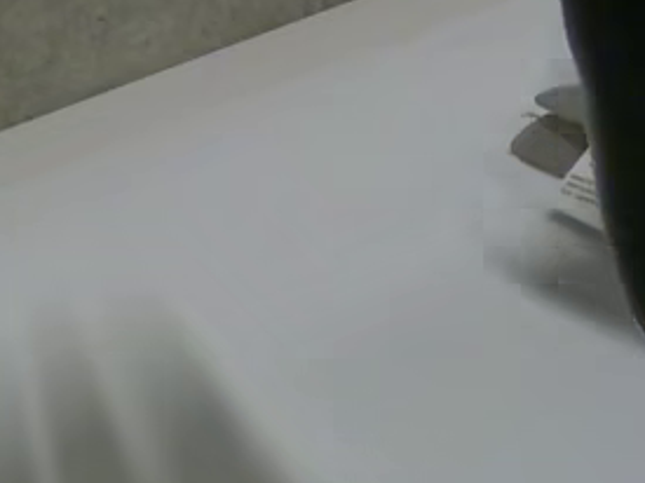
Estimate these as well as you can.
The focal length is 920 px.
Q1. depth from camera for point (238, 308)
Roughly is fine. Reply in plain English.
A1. Roughly 293 millimetres from the viewpoint.

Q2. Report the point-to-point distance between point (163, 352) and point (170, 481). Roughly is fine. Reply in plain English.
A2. approx 64 millimetres

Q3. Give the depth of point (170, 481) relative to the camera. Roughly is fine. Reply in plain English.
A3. The depth is 221 millimetres.

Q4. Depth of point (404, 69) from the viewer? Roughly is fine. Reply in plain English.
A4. I'd estimate 481 millimetres.

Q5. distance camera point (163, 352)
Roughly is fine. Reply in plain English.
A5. Depth: 279 millimetres.

